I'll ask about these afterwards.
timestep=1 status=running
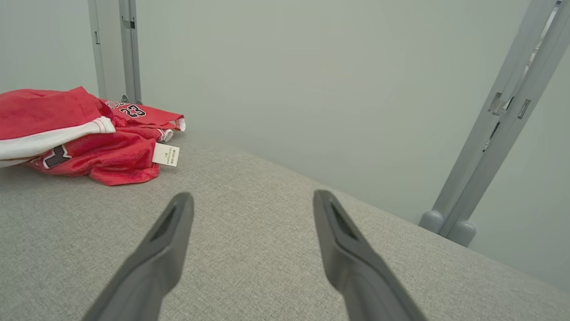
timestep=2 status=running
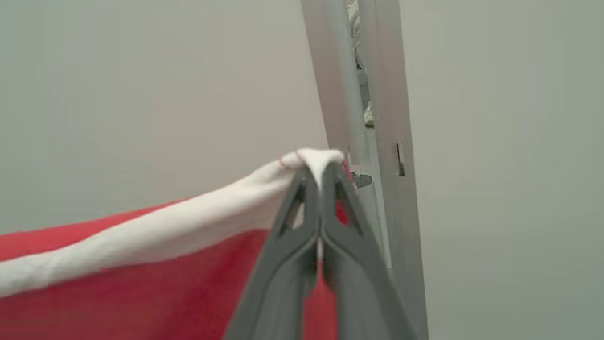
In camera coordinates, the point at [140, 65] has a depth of 373mm.
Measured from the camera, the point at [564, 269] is 390mm away.
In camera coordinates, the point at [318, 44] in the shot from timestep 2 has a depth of 335mm.
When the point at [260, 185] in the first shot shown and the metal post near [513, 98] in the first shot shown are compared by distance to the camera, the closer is the point at [260, 185] in the first shot shown.
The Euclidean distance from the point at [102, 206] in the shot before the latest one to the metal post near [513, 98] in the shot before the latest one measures 673mm.
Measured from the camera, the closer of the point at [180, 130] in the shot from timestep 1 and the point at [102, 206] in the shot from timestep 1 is the point at [102, 206] in the shot from timestep 1.
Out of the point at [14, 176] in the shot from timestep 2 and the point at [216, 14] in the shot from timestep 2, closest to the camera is the point at [216, 14] in the shot from timestep 2.
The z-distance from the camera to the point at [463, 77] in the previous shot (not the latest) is 598mm.
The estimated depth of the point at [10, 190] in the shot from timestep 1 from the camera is 305mm.
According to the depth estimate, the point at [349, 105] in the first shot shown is 697mm from the camera.
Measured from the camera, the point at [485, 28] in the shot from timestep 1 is 561mm away.
